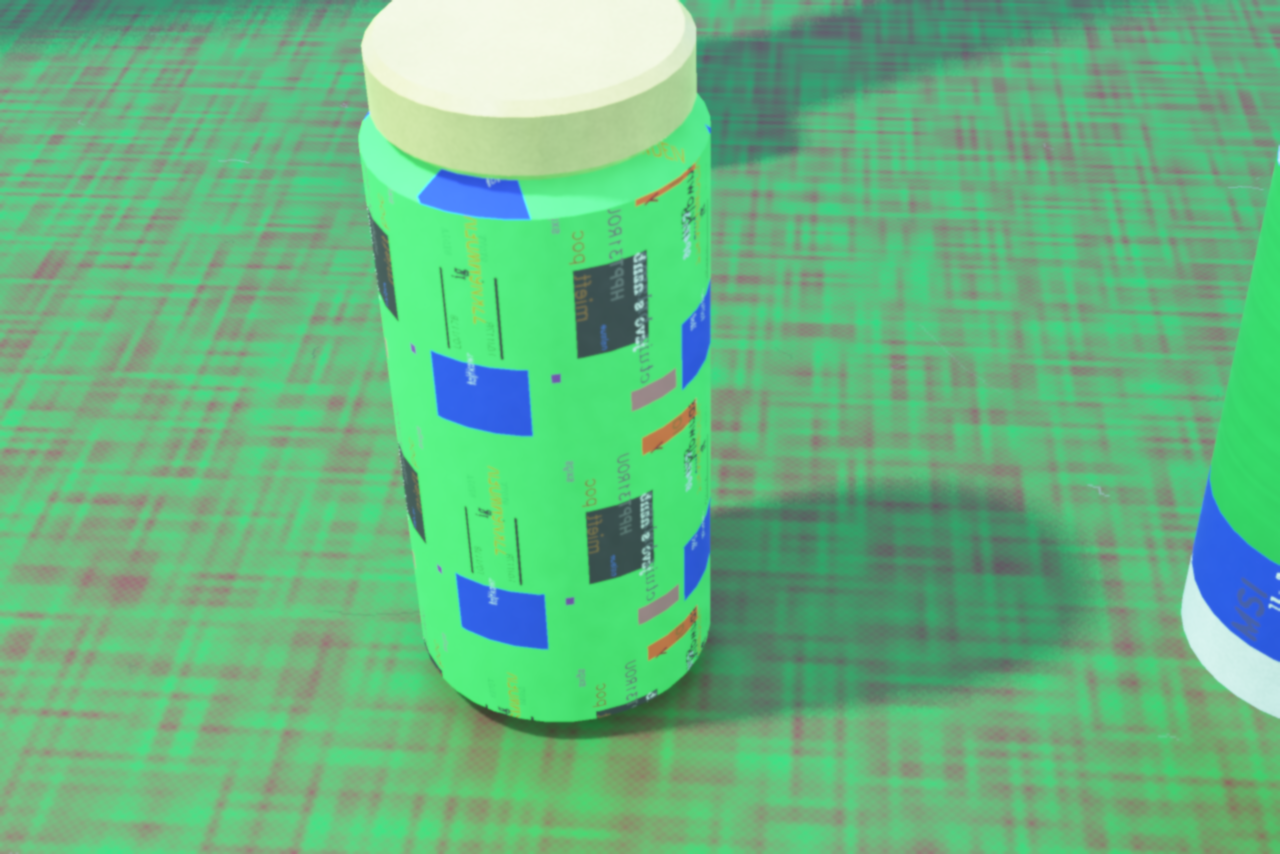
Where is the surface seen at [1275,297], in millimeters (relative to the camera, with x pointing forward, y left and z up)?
(352, -120, 24)

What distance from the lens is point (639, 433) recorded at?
1.147 feet

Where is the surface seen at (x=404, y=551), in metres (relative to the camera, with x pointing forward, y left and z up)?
(0.442, 0.056, -0.029)

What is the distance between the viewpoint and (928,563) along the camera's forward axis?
0.435 m

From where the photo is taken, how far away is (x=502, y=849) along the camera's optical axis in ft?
1.219

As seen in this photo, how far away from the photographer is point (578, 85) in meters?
0.309

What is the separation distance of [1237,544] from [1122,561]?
0.171 feet

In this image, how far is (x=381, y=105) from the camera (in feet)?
1.049

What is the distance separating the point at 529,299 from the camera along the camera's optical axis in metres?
0.325

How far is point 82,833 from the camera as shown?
0.377 m

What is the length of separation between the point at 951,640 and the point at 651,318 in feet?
0.404

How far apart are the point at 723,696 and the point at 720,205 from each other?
20.2 cm

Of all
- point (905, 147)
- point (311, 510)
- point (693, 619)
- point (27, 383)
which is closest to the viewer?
point (693, 619)

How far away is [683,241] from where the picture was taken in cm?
33.4

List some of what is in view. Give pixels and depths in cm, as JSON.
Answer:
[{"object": "jar", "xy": [547, 339], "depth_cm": 33.0}]

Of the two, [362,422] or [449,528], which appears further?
[362,422]

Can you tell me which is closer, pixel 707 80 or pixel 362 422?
pixel 362 422

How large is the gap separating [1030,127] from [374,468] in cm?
25.2
